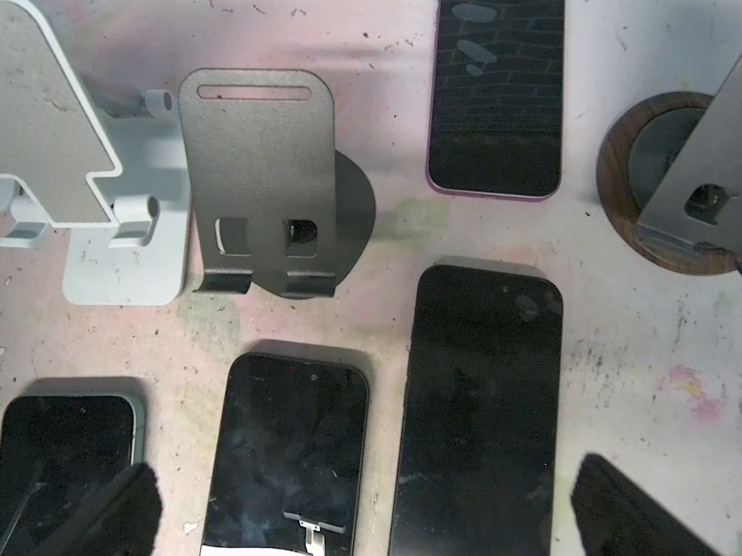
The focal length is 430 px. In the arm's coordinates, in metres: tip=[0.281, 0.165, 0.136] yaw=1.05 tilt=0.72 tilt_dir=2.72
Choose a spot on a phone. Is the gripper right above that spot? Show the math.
Phone: pixel (477, 431)
Spot straight below the gripper: (377, 408)
Error right in the picture ≈ 0.048 m
Error up in the picture ≈ -0.008 m
Picture right, in the arm's axes = (cos(yaw), sin(yaw)) = (cos(1.05), sin(1.05)) = (0.498, 0.867)
Picture up, in the arm's axes = (-sin(yaw), cos(yaw)) = (-0.867, 0.498)
Move = error right * picture right + error up * picture up = 0.048 * (0.498, 0.867) + (-0.008) * (-0.867, 0.498) = (0.031, 0.038) m
Target = tip + move = (0.281, 0.165) + (0.031, 0.038) = (0.312, 0.203) m
Length of the move = sqrt(0.031^2 + 0.038^2) = 0.049 m
Lined up (within 0.02 m)? 0.049 >= 0.02, so no
